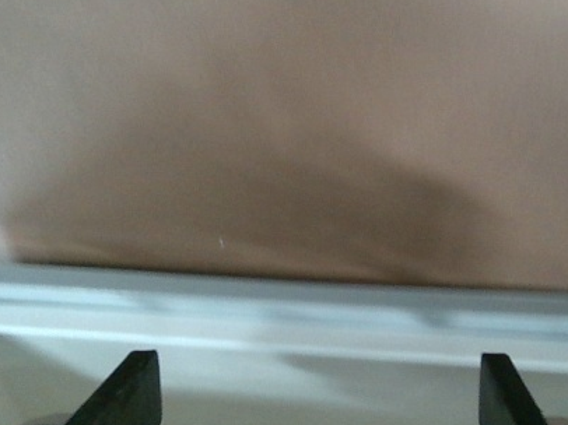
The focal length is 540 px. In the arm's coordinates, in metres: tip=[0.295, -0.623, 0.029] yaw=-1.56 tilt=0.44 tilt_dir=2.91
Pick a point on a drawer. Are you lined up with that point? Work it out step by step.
Drawer: at (322, 298)
Spot straight below the gripper: (325, 354)
Gap right in the image ≈ -0.003 m
Gap up in the image ≈ 0.010 m
Image right, in the arm's axes = (cos(yaw), sin(yaw)) = (cos(-1.56), sin(-1.56)) = (0.011, -1.000)
Image up, in the arm's axes = (-sin(yaw), cos(yaw)) = (1.000, 0.011)
Move = gap right × image right + gap up × image up = -0.003 × (0.011, -1.000) + 0.010 × (1.000, 0.011) = (0.010, 0.003) m
Goal = tip + move = (0.295, -0.623) + (0.010, 0.003) = (0.305, -0.620) m
Distance to move = √(0.010² + 0.003²) = 0.010 m
Lined up (within 0.02 m)? 0.010 < 0.02, so yes
